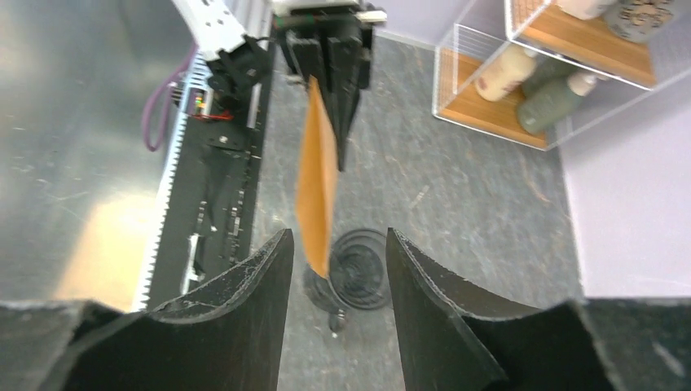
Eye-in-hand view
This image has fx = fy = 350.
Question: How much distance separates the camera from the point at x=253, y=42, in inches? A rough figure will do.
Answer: Approx. 21 inches.

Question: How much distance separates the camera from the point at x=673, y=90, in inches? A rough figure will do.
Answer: Approx. 26 inches.

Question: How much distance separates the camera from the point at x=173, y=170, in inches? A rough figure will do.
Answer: Approx. 23 inches.

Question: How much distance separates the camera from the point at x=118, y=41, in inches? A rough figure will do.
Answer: Approx. 24 inches.

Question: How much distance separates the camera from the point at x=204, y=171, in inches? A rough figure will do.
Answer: Approx. 23 inches.

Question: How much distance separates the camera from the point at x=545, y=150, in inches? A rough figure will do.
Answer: Approx. 33 inches.

